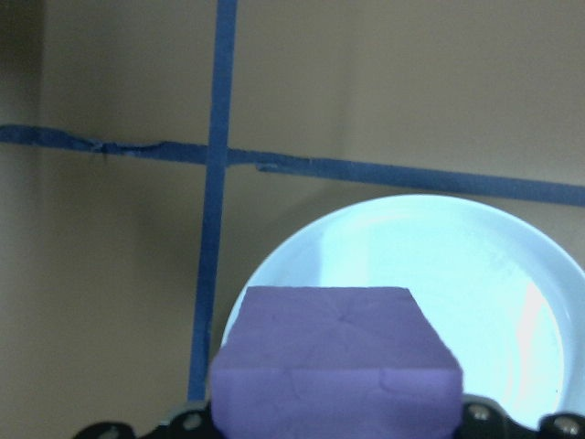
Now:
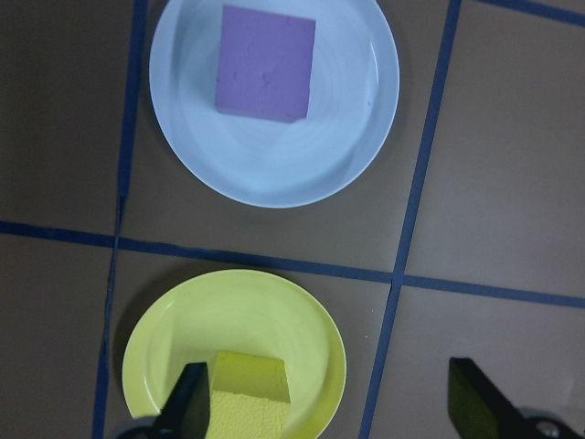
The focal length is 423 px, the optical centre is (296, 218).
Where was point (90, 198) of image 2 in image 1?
out of view
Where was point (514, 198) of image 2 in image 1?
out of view
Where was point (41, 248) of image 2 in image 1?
out of view
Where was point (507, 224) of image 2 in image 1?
out of view
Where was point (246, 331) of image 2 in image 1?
out of view
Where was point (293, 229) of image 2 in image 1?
out of view
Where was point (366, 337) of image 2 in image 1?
out of view
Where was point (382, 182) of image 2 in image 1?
out of view
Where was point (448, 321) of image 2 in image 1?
out of view
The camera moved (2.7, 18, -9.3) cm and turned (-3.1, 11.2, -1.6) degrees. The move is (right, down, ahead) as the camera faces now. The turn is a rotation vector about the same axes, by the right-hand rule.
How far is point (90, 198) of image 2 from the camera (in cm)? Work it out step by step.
Match in image 1: out of view, so can't triangulate
Depth ≈ 33.4 cm
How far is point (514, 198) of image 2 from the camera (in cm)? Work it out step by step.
Match in image 1: out of view, so can't triangulate
Depth ≈ 39.2 cm
